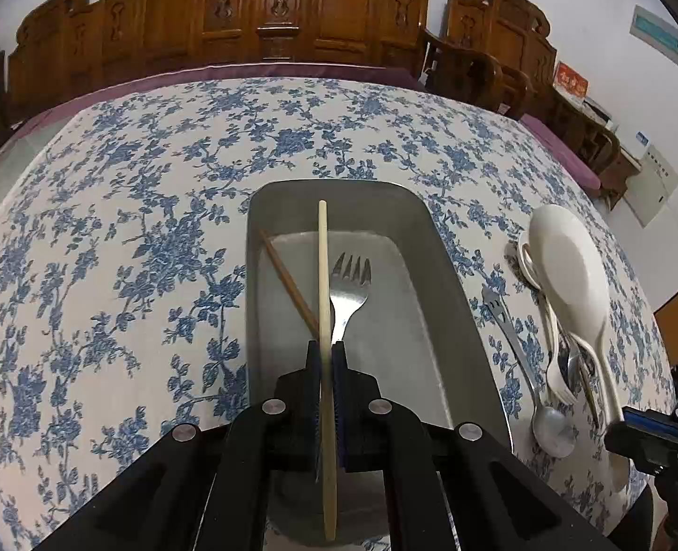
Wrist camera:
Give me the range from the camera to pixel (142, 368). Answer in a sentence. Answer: Its depth is about 15.1 centimeters.
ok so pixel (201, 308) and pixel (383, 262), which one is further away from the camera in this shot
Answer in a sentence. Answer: Pixel (383, 262) lies farther out.
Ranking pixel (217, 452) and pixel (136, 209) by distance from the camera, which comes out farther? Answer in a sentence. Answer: I'd go with pixel (136, 209).
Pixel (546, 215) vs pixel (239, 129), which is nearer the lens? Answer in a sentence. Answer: Pixel (546, 215) is nearer the lens.
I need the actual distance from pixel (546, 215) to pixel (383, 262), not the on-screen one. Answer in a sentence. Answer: They're about 14.2 centimeters apart.
